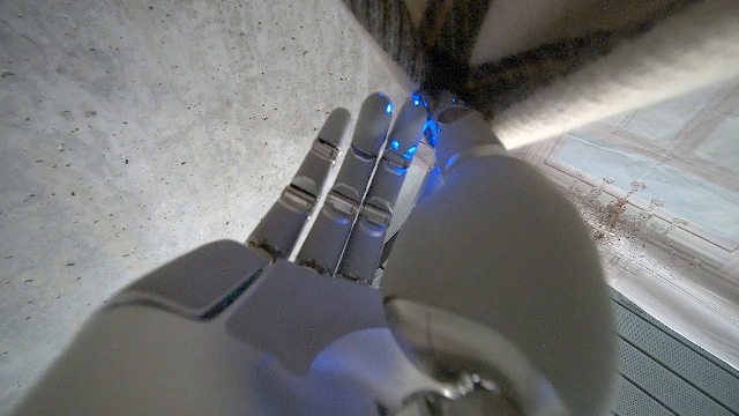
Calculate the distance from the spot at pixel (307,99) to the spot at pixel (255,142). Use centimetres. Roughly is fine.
16 cm
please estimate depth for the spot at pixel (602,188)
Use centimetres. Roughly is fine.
66 cm
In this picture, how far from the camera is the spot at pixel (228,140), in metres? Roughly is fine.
0.54 m
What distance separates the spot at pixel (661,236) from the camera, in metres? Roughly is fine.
0.62 m
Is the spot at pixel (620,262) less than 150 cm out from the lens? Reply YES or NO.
YES
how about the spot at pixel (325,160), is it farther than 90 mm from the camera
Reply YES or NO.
YES
